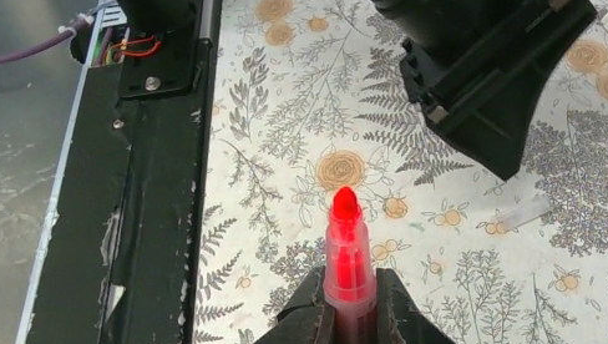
If I'm looking through this camera, how far away is the cap at (x=522, y=212) in inches? ~15.0 inches
In three-dimensional space, how far apart are the cap at (x=522, y=212) and the red-tipped pen at (x=346, y=258) in inches? ~12.5 inches
is pixel (x=91, y=223) more distant from the lens than the red-tipped pen at (x=346, y=258) yep
I need the actual distance from pixel (x=115, y=161) to pixel (x=133, y=70), not the on-screen one. Give it in inches. ~4.0 inches
nearer the camera? pixel (x=133, y=70) or pixel (x=115, y=319) pixel (x=115, y=319)
